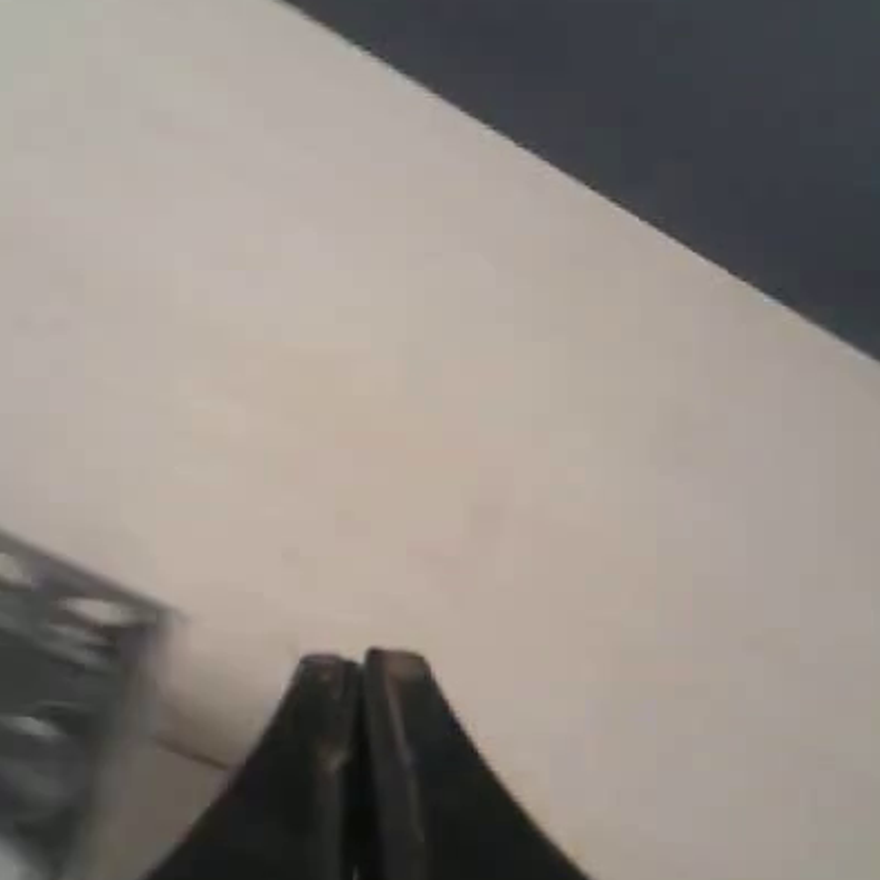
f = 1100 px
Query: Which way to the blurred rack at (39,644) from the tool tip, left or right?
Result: left
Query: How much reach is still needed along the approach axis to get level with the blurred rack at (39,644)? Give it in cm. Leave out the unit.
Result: 12.6
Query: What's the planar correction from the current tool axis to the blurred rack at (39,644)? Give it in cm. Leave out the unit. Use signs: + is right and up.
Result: [-7.5, -6.5]
